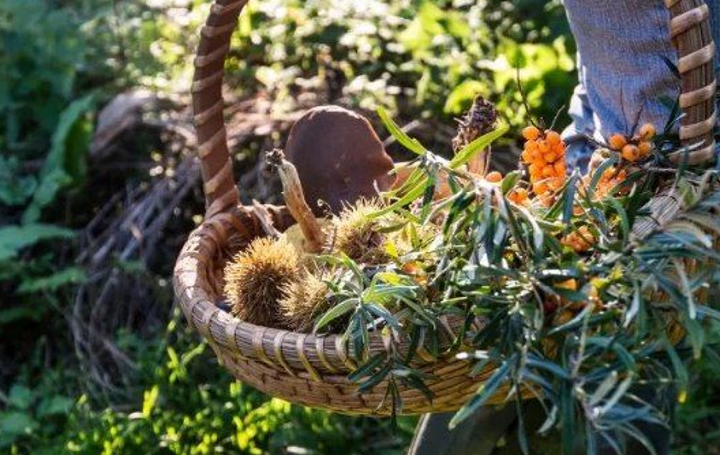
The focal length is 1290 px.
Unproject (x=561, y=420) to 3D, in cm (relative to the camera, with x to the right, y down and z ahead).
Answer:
(18, 18, 117)

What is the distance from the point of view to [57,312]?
3.06 m

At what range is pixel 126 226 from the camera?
3.10 meters

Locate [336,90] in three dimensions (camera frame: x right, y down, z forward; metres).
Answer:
(-0.06, -0.35, 3.30)

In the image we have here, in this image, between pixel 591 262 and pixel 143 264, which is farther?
pixel 143 264

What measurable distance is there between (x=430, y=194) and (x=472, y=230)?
12cm

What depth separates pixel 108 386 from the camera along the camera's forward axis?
9.00 feet

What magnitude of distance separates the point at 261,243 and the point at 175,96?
6.04 ft

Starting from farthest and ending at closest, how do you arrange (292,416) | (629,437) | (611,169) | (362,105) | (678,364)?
(362,105), (292,416), (629,437), (611,169), (678,364)

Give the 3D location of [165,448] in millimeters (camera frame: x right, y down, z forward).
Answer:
(-362, 412, 2388)

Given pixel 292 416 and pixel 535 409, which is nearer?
pixel 535 409

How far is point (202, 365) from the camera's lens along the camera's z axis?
272cm

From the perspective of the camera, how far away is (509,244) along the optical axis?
1.29 m

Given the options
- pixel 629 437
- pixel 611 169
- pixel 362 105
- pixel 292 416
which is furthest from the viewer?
pixel 362 105

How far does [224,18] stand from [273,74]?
5.15 feet

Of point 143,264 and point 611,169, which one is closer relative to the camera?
point 611,169

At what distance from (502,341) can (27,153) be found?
8.07ft

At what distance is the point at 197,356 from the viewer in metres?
2.72

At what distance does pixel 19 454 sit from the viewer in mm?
2626

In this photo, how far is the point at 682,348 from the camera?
135 centimetres

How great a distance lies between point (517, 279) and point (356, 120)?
622 millimetres

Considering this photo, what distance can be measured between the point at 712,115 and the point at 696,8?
0.12 metres

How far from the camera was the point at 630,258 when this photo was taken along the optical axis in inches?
49.1
